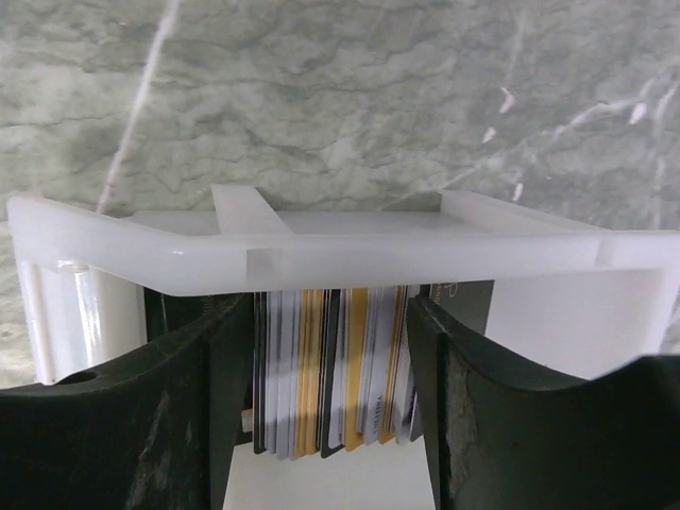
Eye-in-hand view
Find the depth of the surface at x=393, y=181. Measure in m.
=> 0.169
Say the depth of the surface at x=236, y=349. Measure in m.
=> 0.121
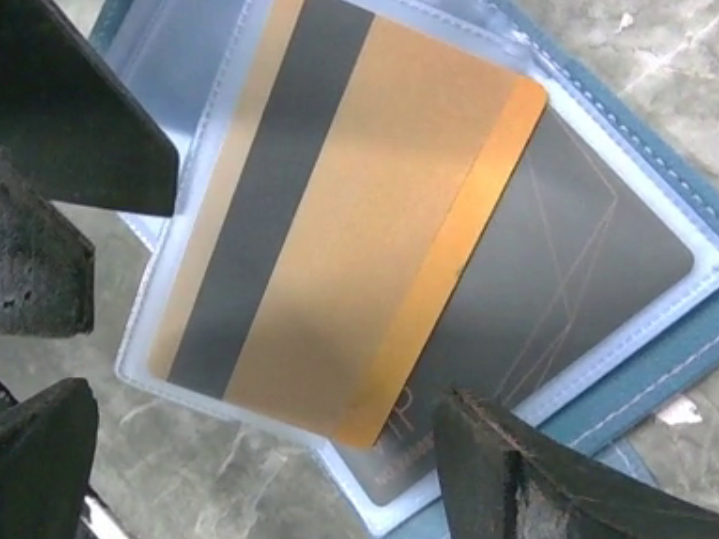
Find the depth of the surface at x=119, y=404. Measure in m.
=> 0.228
Say the depth of the surface at x=256, y=357. Measure in m.
=> 0.160
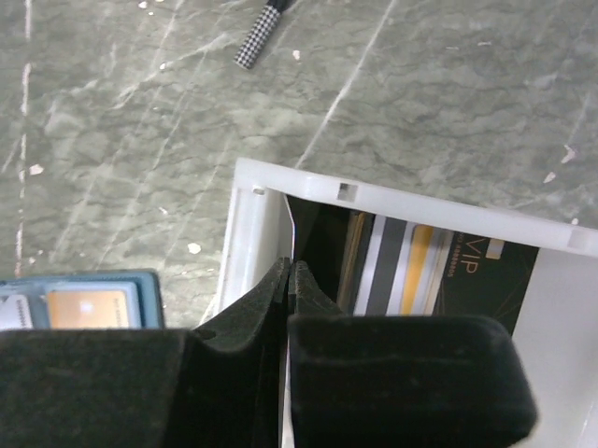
Find the depth of the surface at x=324, y=286. Measure in m.
=> 0.217
Say the depth of the surface at x=352, y=86. Measure in m.
=> 0.209
